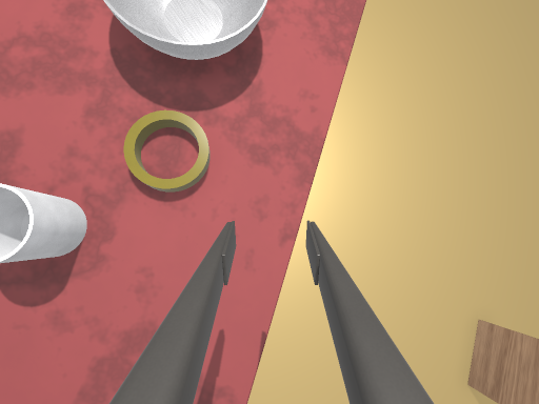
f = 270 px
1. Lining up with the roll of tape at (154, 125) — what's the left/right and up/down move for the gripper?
14.8 centimetres left; 4.2 centimetres up
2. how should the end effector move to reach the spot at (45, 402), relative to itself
25.0 centimetres left; 23.9 centimetres down; 4.6 centimetres forward
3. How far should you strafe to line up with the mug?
21.3 centimetres left
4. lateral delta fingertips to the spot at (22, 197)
22.1 centimetres left
